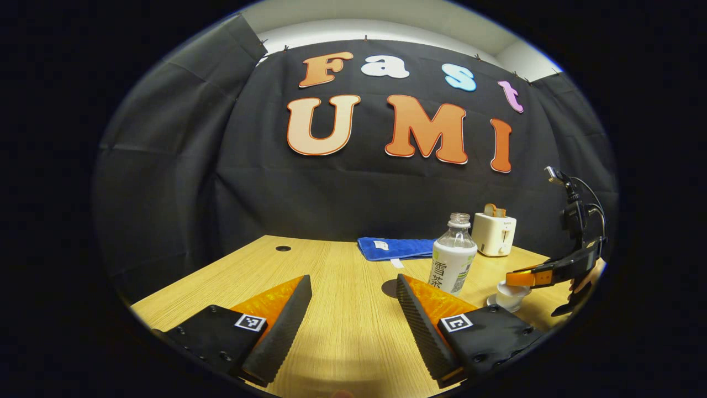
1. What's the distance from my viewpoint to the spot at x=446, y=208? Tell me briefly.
The distance from the camera to the spot at x=446, y=208 is 613 mm.
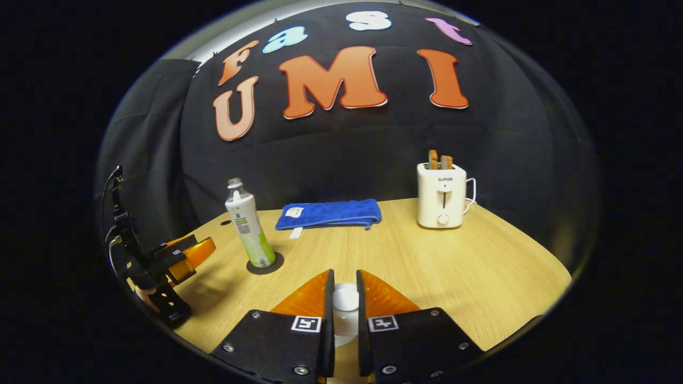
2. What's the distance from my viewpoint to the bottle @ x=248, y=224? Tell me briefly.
The distance from the camera to the bottle @ x=248, y=224 is 276 mm.
